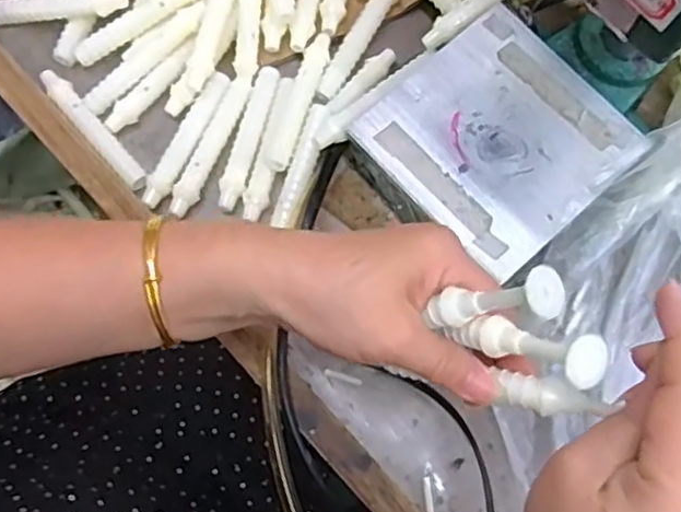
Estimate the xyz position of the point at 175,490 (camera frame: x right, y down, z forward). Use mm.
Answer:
(-94, 134, 404)

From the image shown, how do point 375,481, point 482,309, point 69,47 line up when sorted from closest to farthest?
point 482,309
point 375,481
point 69,47

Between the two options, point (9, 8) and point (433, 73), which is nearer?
point (433, 73)

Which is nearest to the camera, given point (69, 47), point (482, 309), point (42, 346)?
point (482, 309)

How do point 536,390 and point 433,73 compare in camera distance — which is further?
point 433,73

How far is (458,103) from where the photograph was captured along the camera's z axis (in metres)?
0.392

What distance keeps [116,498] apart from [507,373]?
0.204 metres

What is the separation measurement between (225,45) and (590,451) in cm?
31.8

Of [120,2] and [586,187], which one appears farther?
[120,2]

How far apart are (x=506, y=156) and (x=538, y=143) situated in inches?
0.75

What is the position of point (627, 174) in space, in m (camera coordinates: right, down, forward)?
(0.154, -0.044, 0.375)

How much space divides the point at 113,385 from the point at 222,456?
0.087m

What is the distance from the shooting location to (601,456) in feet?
0.813

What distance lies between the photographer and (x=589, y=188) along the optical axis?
0.374 m

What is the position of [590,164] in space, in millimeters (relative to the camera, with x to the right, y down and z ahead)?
(135, -49, 379)

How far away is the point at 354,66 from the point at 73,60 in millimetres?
175

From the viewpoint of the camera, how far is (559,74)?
394 mm

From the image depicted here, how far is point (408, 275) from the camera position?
28.6 centimetres

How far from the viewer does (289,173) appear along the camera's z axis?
0.412 meters

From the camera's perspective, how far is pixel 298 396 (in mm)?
372

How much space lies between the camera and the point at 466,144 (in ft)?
1.268

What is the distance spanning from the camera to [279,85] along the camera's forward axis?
43.5 cm

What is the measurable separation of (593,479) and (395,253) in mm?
113
